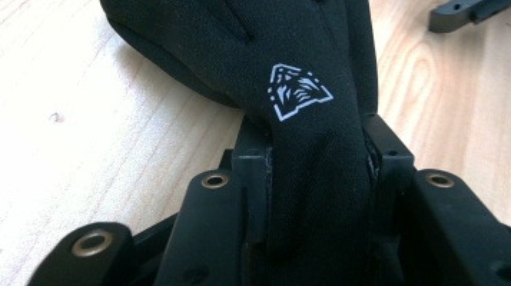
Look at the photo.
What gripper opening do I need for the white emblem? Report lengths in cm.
1.4 centimetres
